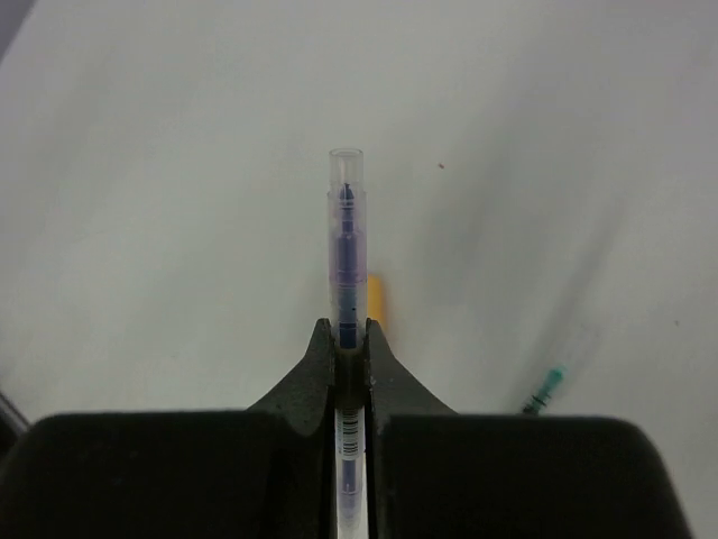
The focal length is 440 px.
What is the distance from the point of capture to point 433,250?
29.3cm

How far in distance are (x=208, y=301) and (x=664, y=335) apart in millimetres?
305

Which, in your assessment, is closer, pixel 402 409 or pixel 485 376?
pixel 402 409

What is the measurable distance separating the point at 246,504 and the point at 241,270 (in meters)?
0.32

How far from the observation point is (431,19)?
13.00 inches

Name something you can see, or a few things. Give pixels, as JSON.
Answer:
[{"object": "thin silver-grey pen", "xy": [346, 240]}]

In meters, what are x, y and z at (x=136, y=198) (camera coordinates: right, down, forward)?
(-0.197, -0.065, 0.389)

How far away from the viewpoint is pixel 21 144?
459 millimetres

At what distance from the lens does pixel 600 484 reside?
0.03 meters

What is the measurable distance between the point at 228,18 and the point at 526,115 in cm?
28.6

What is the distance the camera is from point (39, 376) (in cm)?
38.4

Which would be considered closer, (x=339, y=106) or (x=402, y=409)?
(x=402, y=409)

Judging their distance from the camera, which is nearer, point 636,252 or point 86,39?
point 636,252

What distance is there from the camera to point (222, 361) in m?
0.33

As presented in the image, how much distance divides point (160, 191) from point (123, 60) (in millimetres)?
163

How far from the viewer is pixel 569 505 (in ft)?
0.10

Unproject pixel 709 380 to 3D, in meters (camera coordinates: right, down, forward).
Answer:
(0.187, 0.058, 0.230)

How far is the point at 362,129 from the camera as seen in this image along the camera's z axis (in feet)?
1.08
